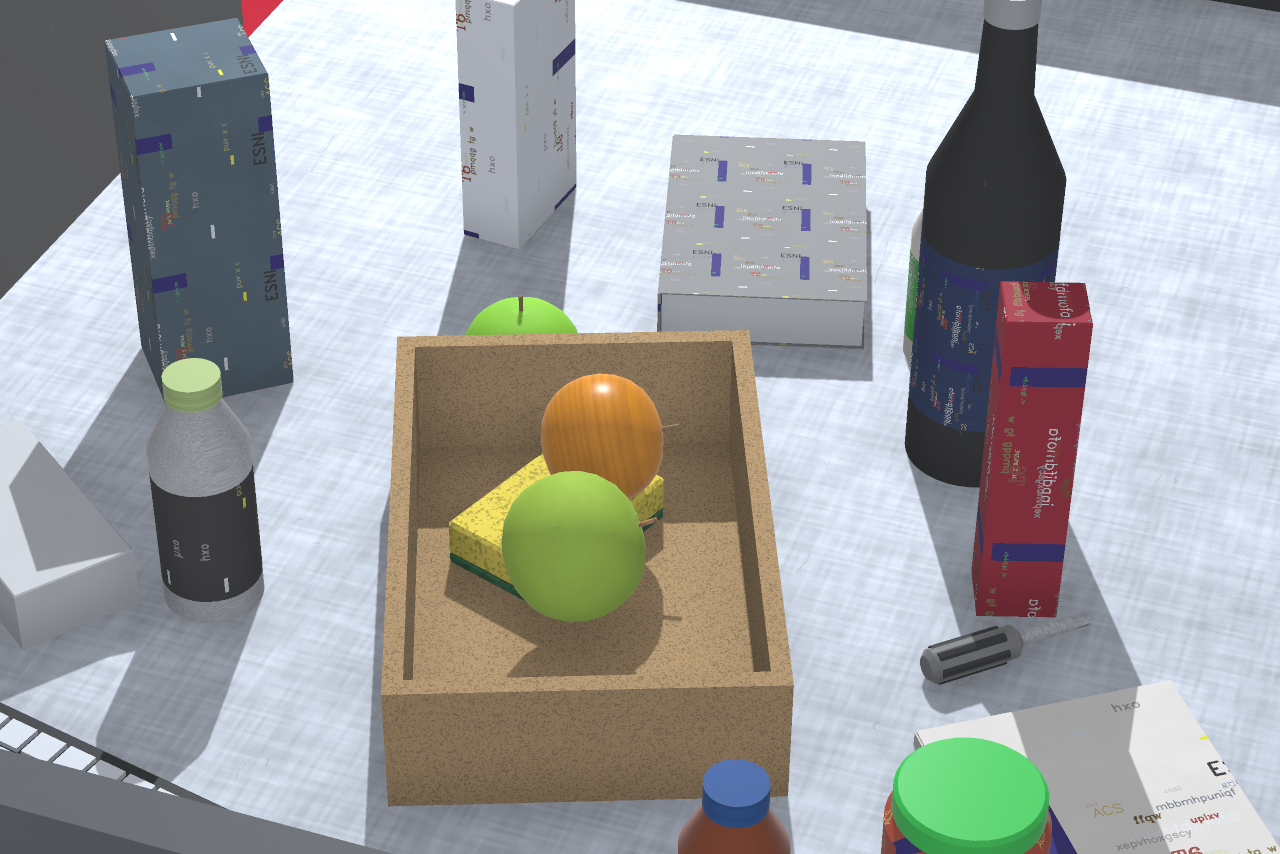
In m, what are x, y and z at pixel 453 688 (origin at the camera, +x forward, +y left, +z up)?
(1.377, 0.090, -0.127)

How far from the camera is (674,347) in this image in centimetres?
161.3

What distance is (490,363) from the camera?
5.295 ft

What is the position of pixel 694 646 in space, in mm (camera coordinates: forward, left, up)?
(1512, -29, -117)

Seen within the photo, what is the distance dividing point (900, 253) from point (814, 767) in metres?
0.48

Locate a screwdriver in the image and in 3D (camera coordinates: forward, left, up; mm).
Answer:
[989, 648], at (1491, -183, -116)

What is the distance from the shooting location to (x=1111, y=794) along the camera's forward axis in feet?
4.64

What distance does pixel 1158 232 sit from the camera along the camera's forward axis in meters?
1.84

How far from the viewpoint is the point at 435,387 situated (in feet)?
5.32

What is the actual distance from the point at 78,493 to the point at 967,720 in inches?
19.60

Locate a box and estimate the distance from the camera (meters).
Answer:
[1030, 447], 1.467 meters

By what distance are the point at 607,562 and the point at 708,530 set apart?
149mm

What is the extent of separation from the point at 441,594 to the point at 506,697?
0.578 feet

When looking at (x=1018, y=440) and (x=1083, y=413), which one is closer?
(x=1018, y=440)

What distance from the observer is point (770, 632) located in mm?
1412

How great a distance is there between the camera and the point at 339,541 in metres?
1.58

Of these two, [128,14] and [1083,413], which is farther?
[128,14]

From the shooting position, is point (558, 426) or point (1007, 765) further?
point (558, 426)

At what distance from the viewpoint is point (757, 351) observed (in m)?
1.73
